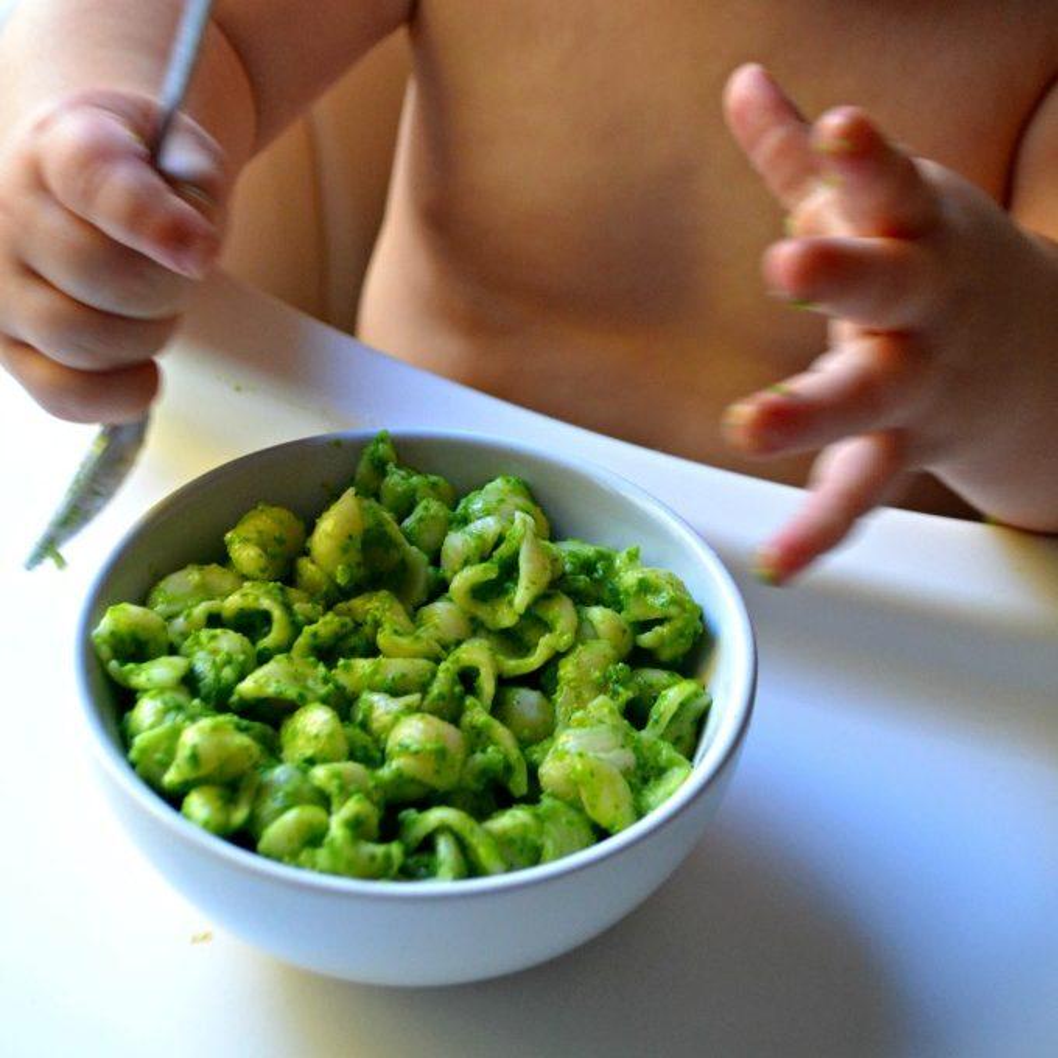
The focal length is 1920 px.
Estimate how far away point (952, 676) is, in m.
0.440
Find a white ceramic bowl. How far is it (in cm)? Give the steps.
Position in the image: (423, 907)
Edges: (87, 725), (736, 744)
Size in the image = √((736 − 87)² + (744 − 725)²) = 649 px
Physical size ≈ 11.6 cm
Depth = focal length × physical size ÷ size in the image = 1920 × 11.6 ÷ 649 = 34.3 cm
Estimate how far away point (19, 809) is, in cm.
40.0
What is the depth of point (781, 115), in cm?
42.8
